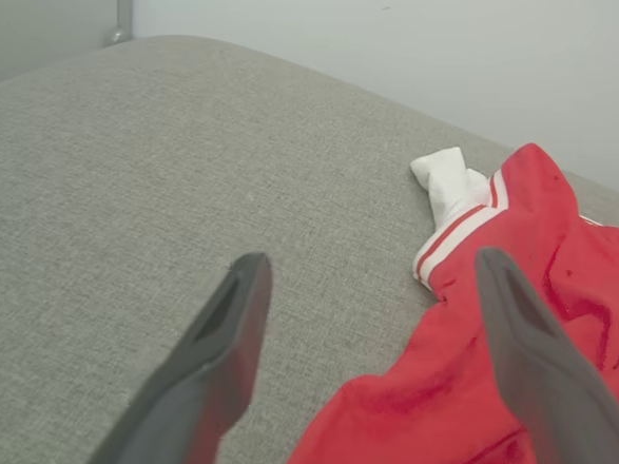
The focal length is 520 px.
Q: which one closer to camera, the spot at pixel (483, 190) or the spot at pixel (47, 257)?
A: the spot at pixel (47, 257)
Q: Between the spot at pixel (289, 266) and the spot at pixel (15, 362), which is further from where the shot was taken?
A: the spot at pixel (289, 266)
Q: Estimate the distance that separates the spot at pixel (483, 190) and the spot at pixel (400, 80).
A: 0.362 m
